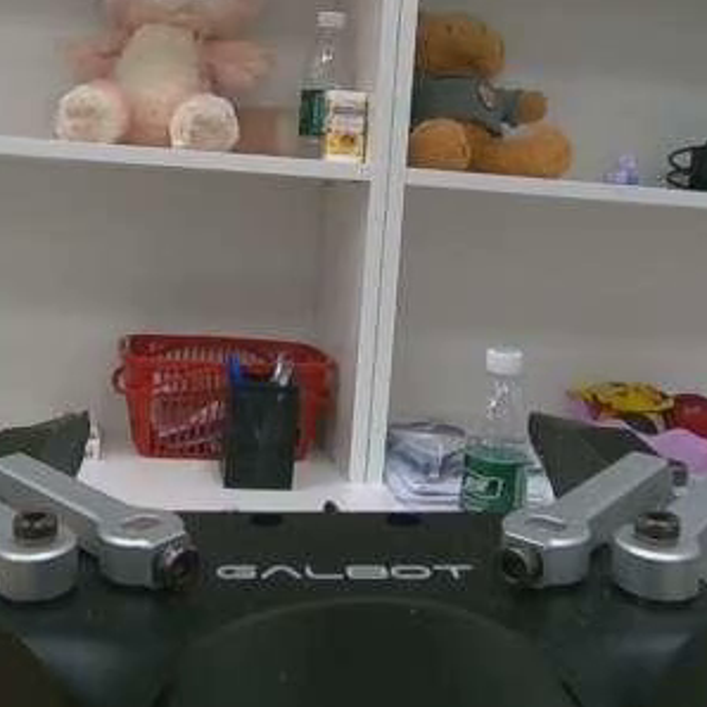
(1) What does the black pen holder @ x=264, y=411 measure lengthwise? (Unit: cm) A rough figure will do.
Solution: about 11 cm
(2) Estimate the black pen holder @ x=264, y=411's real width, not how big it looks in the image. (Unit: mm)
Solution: about 73 mm
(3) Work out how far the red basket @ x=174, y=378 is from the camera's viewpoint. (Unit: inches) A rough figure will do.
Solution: about 40 in
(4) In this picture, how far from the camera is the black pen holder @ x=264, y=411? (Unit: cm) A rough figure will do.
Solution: about 96 cm
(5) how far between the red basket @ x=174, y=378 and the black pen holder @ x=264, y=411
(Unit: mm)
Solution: about 123 mm
